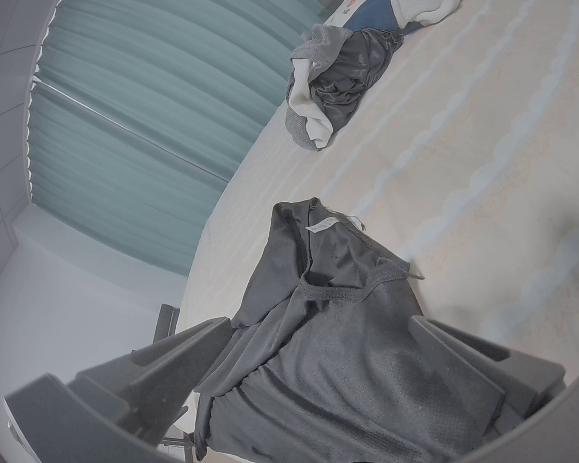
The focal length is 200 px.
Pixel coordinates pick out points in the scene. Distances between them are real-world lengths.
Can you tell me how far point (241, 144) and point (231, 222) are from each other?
3.642 ft

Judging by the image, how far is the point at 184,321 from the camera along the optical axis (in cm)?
83.7

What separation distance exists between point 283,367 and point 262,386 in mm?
52

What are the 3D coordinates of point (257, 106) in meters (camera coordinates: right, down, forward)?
(-0.269, -0.973, 1.365)

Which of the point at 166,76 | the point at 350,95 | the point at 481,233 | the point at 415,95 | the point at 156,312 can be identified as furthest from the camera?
the point at 156,312

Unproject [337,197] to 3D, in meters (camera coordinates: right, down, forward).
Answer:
(0.059, -0.042, 0.234)

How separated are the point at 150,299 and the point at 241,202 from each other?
7.532 feet

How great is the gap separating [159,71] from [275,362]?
1.868m

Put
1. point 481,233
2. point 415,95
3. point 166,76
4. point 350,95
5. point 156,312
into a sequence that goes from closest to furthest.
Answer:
point 481,233 < point 415,95 < point 350,95 < point 166,76 < point 156,312

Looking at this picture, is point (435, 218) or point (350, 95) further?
point (350, 95)

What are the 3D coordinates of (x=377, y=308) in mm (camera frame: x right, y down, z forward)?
(62, 56, 126)

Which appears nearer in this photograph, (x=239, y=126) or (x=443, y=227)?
(x=443, y=227)

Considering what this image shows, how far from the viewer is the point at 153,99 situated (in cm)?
119.4

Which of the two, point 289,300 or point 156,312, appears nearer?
point 289,300

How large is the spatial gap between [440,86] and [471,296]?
0.218m

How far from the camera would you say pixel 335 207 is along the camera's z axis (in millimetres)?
230

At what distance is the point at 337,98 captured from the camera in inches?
10.35

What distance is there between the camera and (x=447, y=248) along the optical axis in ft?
0.347

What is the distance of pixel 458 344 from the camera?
0.049 m

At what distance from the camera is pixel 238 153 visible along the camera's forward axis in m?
1.608

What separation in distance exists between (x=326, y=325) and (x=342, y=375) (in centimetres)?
4.6

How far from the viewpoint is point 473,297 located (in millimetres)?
82

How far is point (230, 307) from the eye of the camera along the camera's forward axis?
0.402 m
